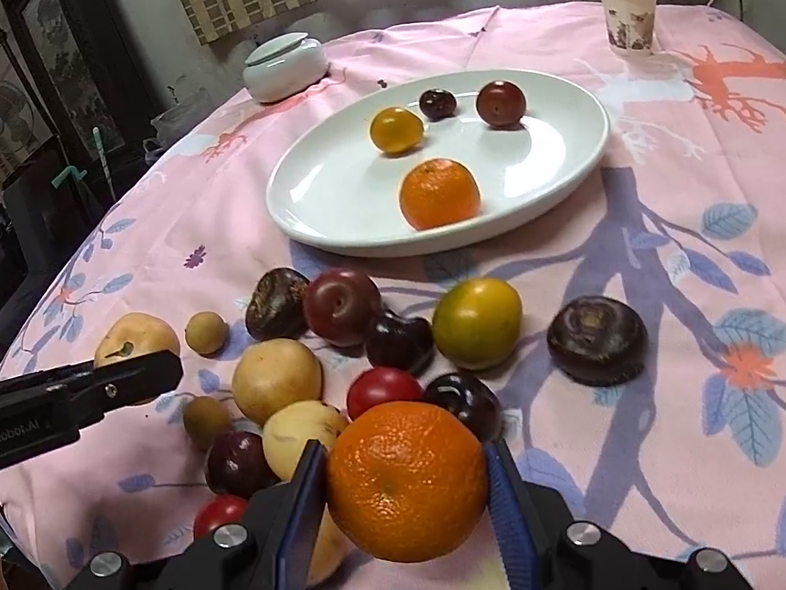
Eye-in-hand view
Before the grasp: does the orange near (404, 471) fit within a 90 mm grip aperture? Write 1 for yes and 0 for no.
1
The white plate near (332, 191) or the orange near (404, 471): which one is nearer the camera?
the orange
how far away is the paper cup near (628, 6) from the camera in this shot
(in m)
about 0.335 m
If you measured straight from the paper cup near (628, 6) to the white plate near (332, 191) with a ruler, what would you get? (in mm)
about 387 mm
